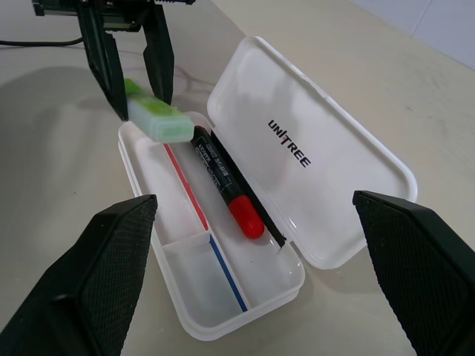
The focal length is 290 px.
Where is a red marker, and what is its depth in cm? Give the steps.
Position in the image: (240, 205)
Edge pixels: (216, 188), (234, 178)
Size in pixels = √((234 - 216)² + (188 - 178)²) = 21 px
Real size ≈ 1.7 cm
Depth = focal length × real size / size in pixels = 290 × 1.7 / 21 = 23.5 cm
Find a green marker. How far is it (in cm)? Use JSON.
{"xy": [160, 122], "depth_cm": 18.3}
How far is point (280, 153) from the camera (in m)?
0.24
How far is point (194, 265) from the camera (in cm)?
20.7
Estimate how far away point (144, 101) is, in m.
0.20
